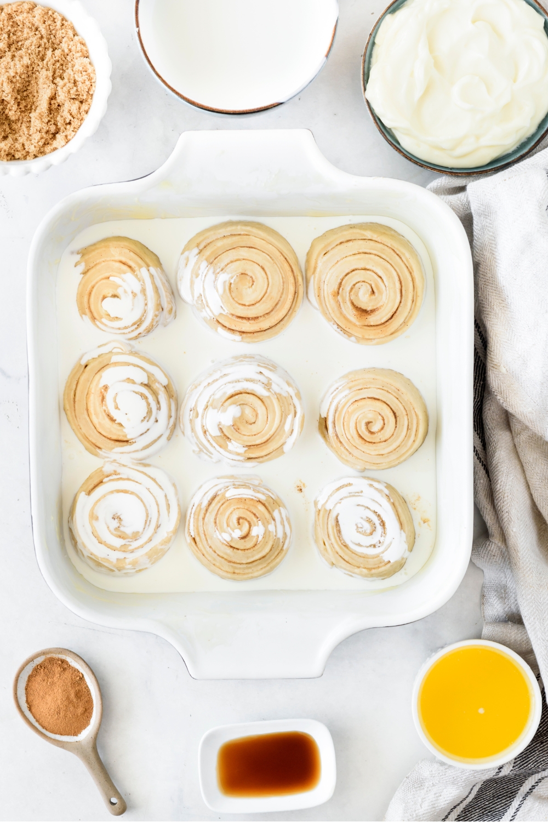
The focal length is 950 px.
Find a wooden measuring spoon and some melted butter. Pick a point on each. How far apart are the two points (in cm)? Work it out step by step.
Wooden measuring spoon: pixel (85, 736), depth ≈ 57.8 cm
Melted butter: pixel (474, 703), depth ≈ 55.8 cm
Offset in the image plane ≈ 23.3 cm
Depth offset = 57.8 − 55.8 = 2.0 cm
Total distance = √(offset in the image plane² + depth offset²) = √(23.3² + 2.0²) = 23.4 cm
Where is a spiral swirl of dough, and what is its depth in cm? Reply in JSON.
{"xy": [241, 280], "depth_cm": 53.5}
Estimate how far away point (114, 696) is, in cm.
58.9
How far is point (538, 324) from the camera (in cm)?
51.8
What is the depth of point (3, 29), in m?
0.535
